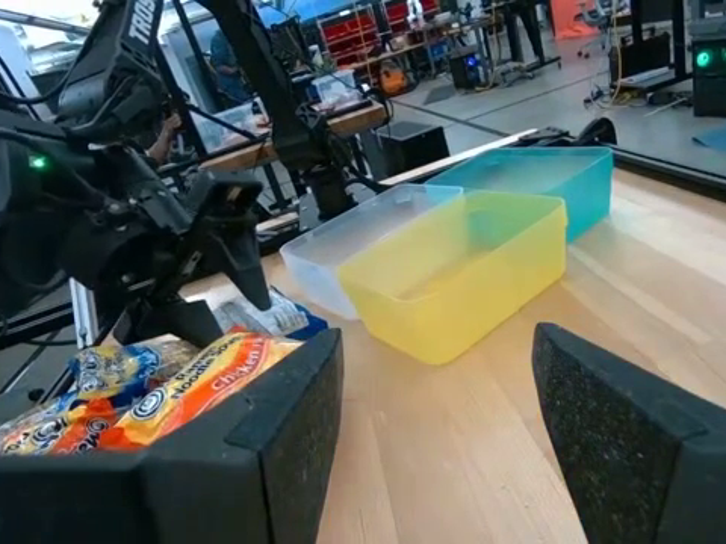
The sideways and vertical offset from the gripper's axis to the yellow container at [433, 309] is 20 mm right and 96 mm down.
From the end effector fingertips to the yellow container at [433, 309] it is 250 mm.
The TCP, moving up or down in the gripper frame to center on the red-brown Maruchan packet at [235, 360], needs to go 125 mm down.
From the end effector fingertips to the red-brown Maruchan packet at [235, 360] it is 270 mm.
